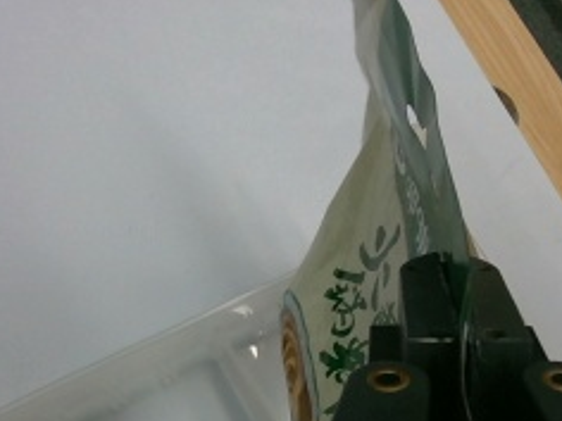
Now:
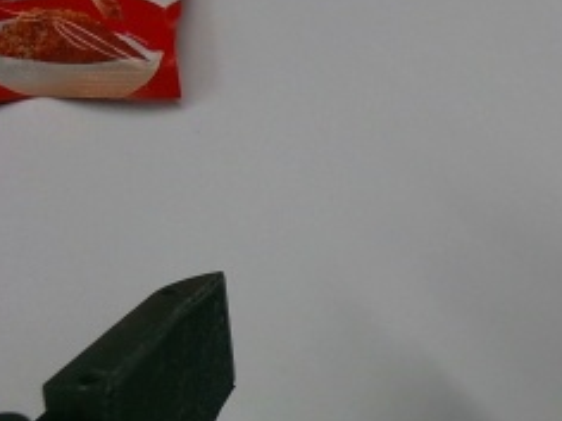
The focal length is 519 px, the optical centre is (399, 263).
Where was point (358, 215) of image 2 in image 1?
out of view
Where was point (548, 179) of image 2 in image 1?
[103, 48]
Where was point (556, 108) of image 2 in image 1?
[150, 1]
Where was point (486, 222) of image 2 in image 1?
[36, 62]
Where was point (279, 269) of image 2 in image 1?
out of view
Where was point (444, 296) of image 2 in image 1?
out of view
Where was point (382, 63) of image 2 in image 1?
out of view
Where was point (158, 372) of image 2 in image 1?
on the gripper
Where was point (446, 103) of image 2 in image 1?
out of view
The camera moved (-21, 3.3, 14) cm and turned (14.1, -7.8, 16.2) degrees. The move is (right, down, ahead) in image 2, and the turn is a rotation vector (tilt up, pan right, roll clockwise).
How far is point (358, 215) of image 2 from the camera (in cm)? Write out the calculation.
In image 1: out of view, so can't triangulate
Estimated depth: about 18.9 cm
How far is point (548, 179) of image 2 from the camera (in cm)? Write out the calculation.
In image 1: (103, 48)
Lens distortion: small
With the camera's turn undone = (103, 48) rotated by (-14.1, 7.8, -16.2) degrees = (176, 264)
Parallax in x = 176 - 548 = -372 px
Pixels from centre = 176 - 399 = -223 px
Depth = (focal length * move right - pixels from centre * move ahead) / parallax = (519 * (-21) - (-223) * 14) / (-372) = (-10899 - (-3122)) / (-372) = -7777 / (-372) = 20.9 cm
